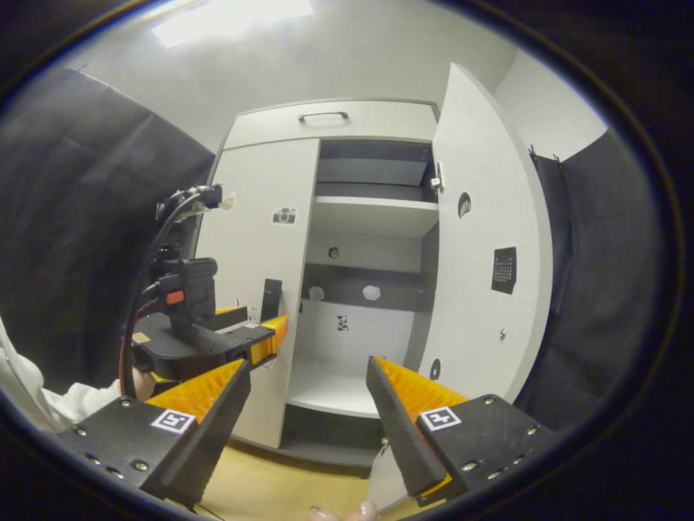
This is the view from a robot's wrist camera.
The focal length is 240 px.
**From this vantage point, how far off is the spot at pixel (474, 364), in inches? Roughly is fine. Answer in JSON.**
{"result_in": 7}

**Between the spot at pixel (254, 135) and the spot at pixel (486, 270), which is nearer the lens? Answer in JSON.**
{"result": "spot at pixel (486, 270)"}

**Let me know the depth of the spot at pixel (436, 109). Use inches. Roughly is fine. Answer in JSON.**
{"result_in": 16}

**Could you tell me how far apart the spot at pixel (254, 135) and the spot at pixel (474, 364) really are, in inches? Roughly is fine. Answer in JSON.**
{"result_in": 24}

